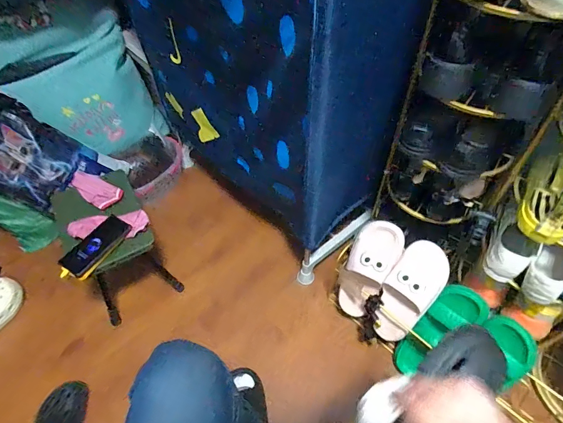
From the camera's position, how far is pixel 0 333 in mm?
961

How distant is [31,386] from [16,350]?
10.1cm

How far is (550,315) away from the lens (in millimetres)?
726

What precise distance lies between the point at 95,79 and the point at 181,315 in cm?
73.6

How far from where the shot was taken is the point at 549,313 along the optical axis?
72.3 cm

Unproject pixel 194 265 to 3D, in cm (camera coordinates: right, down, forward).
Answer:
(-26.3, 16.1, 109.5)

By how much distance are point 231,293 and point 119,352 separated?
331 millimetres

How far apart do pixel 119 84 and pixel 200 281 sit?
68.3cm

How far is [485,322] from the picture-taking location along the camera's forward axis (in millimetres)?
774

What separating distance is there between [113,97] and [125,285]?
0.59 meters

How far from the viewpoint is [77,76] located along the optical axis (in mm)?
1070

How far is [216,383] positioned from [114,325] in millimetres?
648

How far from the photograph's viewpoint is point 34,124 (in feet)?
3.11

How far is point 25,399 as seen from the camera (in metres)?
0.91

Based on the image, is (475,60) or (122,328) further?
(122,328)

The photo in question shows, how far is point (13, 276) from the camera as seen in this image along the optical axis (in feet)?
3.59

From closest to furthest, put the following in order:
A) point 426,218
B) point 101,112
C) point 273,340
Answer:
point 426,218 < point 273,340 < point 101,112

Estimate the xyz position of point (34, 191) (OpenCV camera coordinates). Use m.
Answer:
(-0.658, -0.054, 0.968)

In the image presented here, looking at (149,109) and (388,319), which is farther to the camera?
(149,109)

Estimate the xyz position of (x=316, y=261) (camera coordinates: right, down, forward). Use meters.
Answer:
(0.101, 0.142, 1.037)

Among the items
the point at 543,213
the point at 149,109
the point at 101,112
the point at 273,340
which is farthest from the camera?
the point at 149,109

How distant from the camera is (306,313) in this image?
1.01 metres
